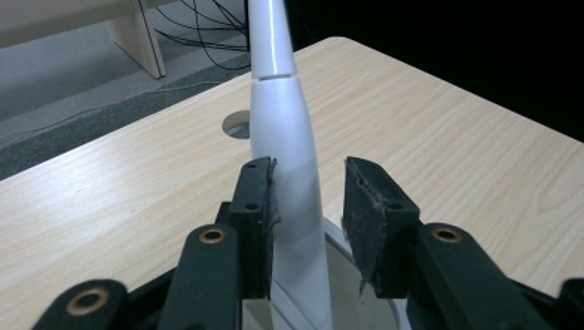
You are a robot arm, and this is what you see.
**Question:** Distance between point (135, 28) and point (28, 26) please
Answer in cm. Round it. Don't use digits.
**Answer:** Forty-three centimetres.

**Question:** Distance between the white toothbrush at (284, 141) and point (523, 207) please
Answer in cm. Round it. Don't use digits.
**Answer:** Twenty-eight centimetres.

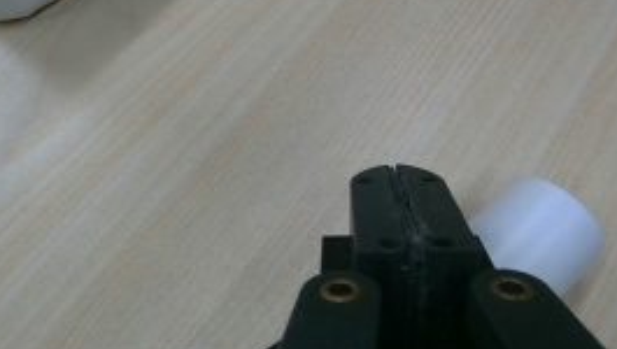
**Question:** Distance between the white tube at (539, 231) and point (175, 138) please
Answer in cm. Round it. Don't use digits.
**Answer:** Eleven centimetres.

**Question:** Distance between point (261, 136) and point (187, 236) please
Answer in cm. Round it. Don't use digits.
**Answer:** Four centimetres.

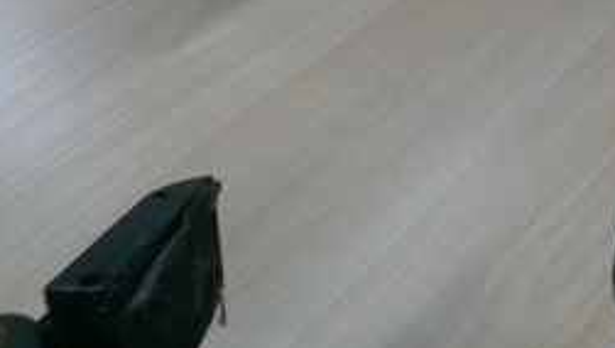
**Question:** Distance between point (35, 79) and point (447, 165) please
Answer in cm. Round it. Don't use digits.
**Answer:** Seventeen centimetres.

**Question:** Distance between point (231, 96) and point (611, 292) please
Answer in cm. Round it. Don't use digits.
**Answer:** Fifteen centimetres.

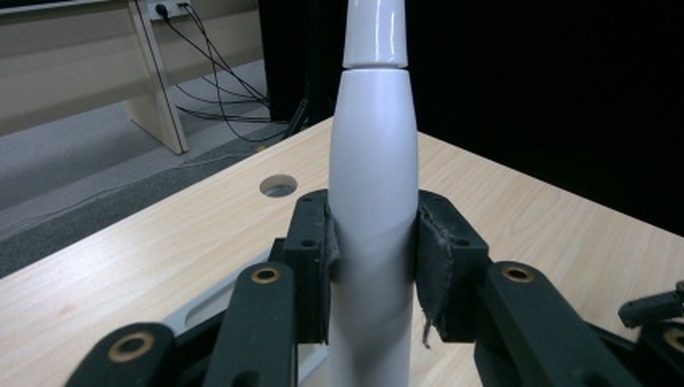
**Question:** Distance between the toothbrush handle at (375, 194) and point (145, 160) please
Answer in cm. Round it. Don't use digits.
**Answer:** One hundred eighty-two centimetres.

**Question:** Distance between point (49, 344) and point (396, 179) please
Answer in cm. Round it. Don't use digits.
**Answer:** Thirty-five centimetres.

